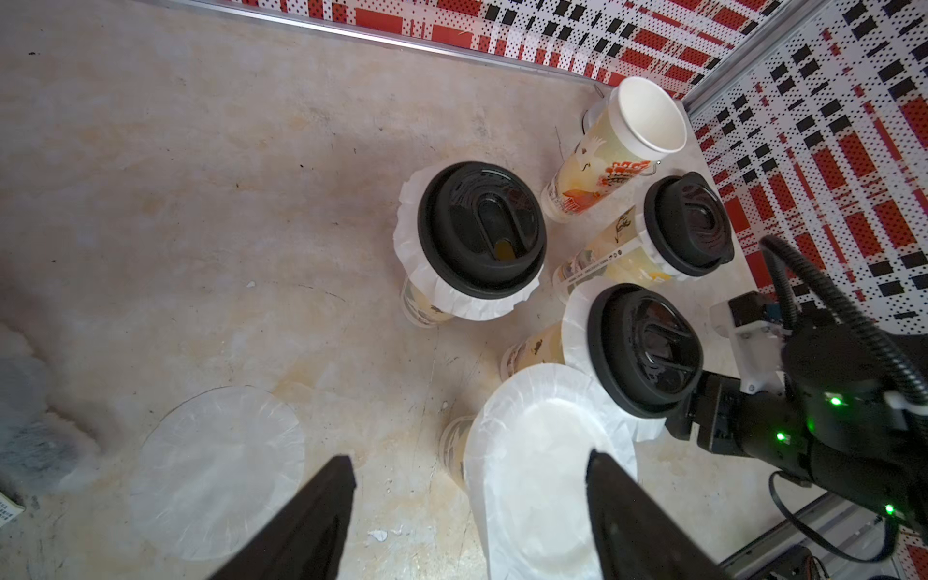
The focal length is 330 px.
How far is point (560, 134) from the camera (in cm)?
53.3
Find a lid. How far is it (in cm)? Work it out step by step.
Position in the image: (481, 222)
Endpoints: (482, 163), (482, 298)
Apparent size = 298 − 163 = 135 px
Physical size ≈ 8.1 cm
Distance = focal length × physical size ÷ apparent size = 330 × 8.1 ÷ 135 = 19.8 cm
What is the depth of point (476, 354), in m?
0.373
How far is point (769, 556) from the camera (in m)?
0.422
